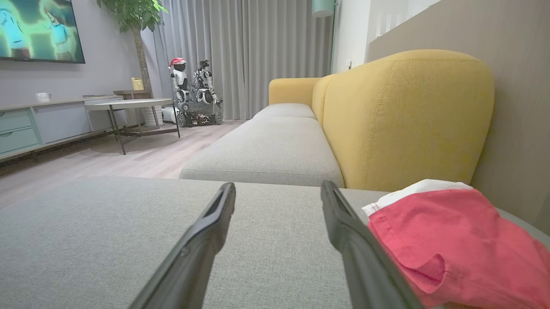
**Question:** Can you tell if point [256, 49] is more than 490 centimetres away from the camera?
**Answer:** no

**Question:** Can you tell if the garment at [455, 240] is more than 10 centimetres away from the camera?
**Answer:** yes

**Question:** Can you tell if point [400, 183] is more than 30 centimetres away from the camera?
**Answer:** yes

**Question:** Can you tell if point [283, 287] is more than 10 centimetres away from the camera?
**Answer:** yes

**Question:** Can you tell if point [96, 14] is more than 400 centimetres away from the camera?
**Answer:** no

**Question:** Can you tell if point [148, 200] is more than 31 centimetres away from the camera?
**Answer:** yes

